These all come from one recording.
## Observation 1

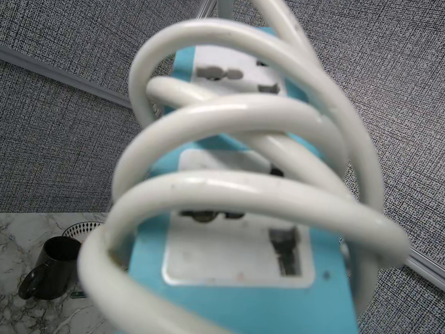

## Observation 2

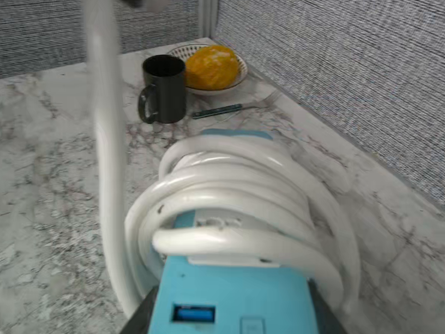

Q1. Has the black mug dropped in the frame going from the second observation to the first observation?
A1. Yes

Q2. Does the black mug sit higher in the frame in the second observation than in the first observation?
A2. Yes

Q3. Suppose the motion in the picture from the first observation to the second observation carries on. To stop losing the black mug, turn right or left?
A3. Right

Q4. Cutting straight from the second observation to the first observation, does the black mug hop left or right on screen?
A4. Left

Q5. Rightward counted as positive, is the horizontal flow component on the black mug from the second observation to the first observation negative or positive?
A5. Negative

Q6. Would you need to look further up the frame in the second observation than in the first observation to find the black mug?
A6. Yes

